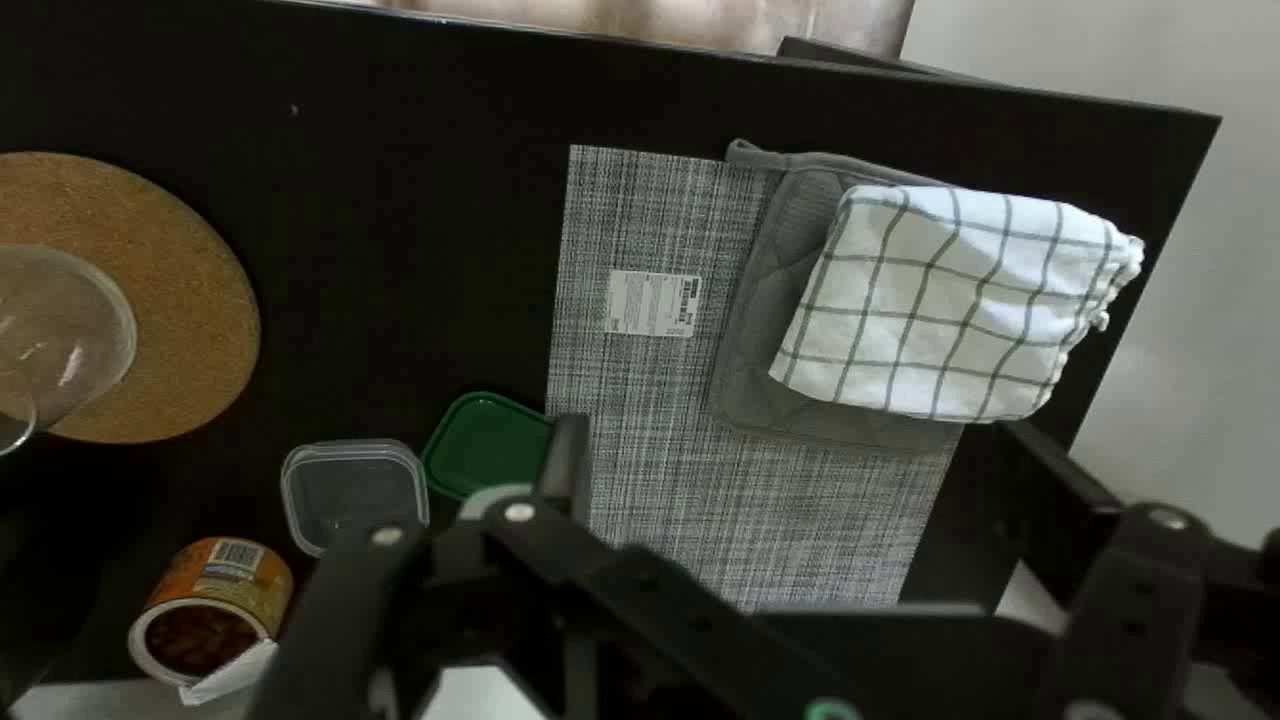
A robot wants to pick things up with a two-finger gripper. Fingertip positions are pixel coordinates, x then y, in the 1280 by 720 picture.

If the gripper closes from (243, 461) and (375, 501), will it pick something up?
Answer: No

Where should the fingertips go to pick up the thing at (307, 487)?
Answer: [[345, 415], [394, 507]]

